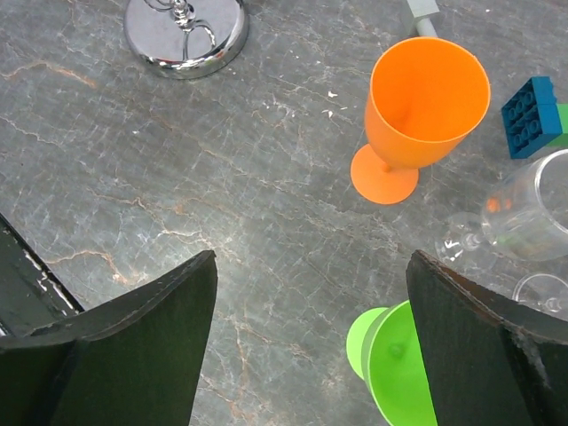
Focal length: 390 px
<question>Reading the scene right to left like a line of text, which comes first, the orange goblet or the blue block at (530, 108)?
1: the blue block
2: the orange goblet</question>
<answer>1</answer>
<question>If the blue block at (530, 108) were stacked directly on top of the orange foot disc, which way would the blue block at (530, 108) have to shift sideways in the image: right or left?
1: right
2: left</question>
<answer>2</answer>
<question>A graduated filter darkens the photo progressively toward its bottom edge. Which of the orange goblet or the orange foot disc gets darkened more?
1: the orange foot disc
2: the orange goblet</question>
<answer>1</answer>
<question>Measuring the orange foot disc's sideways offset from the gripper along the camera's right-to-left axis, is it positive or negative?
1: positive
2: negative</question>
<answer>2</answer>
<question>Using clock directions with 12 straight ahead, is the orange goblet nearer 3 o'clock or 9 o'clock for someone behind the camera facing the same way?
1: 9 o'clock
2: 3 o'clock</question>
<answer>2</answer>
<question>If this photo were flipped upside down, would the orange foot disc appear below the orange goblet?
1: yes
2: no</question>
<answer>2</answer>
